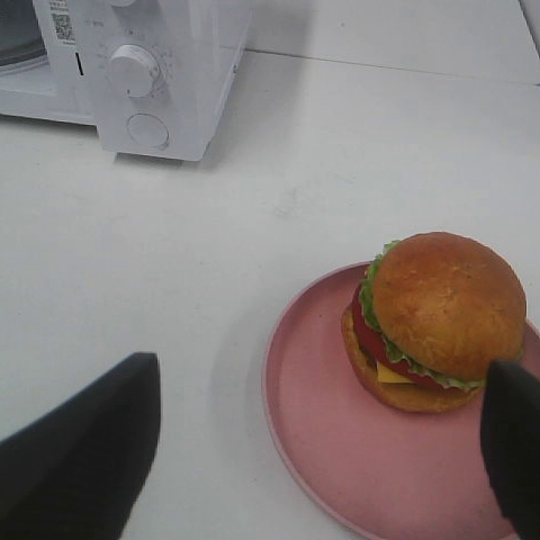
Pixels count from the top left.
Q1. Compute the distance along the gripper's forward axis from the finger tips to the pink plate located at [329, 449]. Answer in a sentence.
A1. The forward distance from the fingertips along the gripper's axis to the pink plate located at [329, 449] is 17.2 cm.

